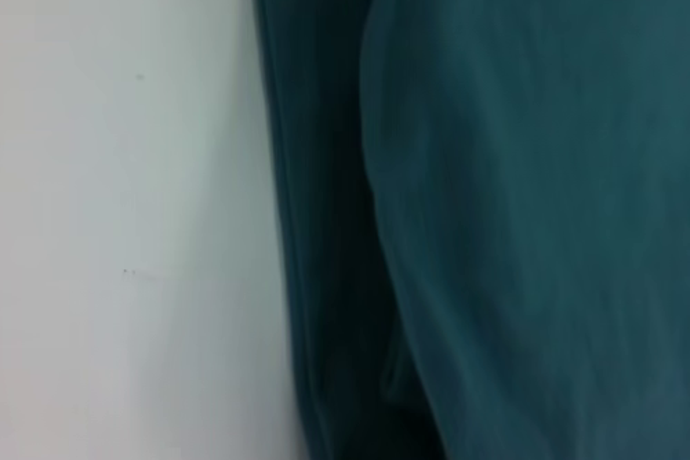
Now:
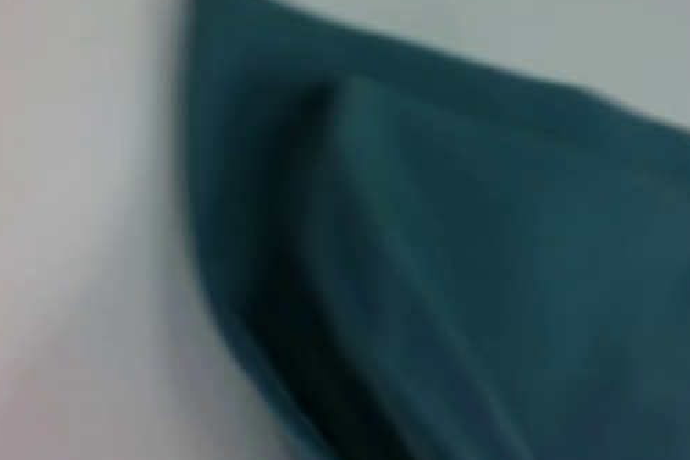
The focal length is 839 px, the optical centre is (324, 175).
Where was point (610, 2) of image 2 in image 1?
out of view
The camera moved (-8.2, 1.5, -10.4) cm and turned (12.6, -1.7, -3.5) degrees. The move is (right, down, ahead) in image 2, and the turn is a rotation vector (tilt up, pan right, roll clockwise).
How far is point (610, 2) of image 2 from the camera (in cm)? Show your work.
In image 1: out of view, so can't triangulate
Depth ≈ 41.1 cm
